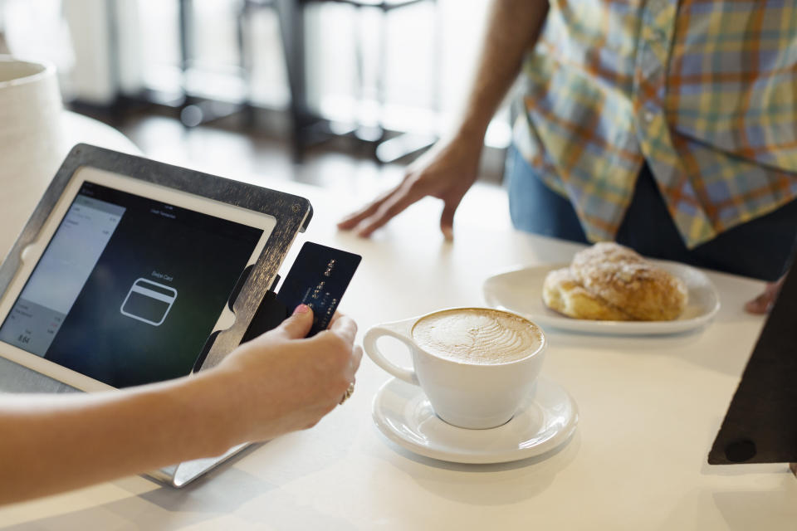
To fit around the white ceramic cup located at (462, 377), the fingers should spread 3.3 inches.
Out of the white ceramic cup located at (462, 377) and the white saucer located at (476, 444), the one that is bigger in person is the white saucer.
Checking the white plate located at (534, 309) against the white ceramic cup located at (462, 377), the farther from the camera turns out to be the white plate.
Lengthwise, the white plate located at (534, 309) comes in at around 8.4 inches.
